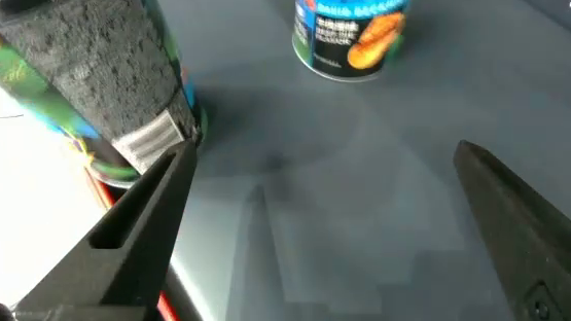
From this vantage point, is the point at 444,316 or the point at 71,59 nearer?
the point at 71,59

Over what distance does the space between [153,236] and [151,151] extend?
7.7 centimetres

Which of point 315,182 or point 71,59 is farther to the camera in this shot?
point 315,182

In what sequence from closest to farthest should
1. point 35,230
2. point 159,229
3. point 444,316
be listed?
point 159,229
point 444,316
point 35,230

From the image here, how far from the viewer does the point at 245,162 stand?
0.583 feet

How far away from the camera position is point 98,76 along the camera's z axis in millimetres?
114

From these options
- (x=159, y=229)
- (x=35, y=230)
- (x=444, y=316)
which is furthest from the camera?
(x=35, y=230)

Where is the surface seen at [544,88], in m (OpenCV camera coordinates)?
(0.164, -0.045, 0.205)

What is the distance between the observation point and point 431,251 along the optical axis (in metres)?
0.158

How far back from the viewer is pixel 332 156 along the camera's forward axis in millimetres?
179

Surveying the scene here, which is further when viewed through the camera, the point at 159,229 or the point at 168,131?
the point at 168,131

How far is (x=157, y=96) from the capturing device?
0.457ft

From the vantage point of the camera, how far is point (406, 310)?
0.479 ft

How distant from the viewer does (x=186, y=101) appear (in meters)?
0.162

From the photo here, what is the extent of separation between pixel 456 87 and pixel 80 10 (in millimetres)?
194

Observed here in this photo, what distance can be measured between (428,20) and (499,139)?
3.83 inches

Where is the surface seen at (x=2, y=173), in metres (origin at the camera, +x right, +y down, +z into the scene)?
(-0.157, 0.007, 0.191)

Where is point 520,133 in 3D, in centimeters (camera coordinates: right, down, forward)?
(13.7, -1.6, 19.0)

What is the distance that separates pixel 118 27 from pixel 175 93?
43 millimetres

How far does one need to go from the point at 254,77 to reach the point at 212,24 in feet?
0.175

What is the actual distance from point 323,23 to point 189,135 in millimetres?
90

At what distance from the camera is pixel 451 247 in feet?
0.521

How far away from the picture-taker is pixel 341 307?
0.147m
